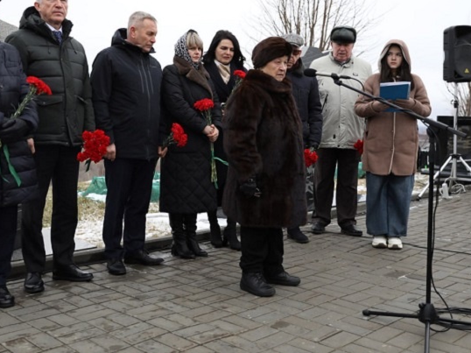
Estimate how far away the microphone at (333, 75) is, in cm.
414.3
